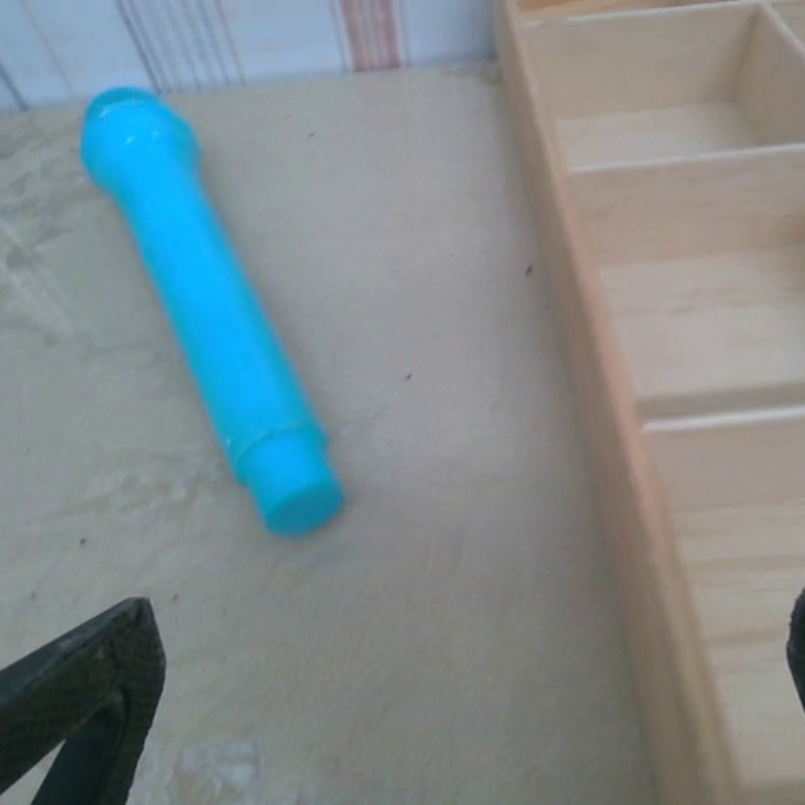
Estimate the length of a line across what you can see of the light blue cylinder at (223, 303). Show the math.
True size ≈ 3.2 cm
Edges: (172, 329), (254, 289)
Size in pixels = sqrt((254 - 172)^2 + (329 - 289)^2) = 91 px
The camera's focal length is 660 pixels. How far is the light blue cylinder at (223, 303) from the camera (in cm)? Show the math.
Distance from the camera = focal length * true size / size in pixels = 660 * 3.2 / 91 = 23.2 cm
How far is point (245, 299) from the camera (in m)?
0.235
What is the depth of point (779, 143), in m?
0.286
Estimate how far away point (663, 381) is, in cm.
23.1
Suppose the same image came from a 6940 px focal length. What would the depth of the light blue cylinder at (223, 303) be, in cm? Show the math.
Distance from the camera = focal length * true size / size in pixels = 6940 * 3.2 / 91 = 244.0 cm
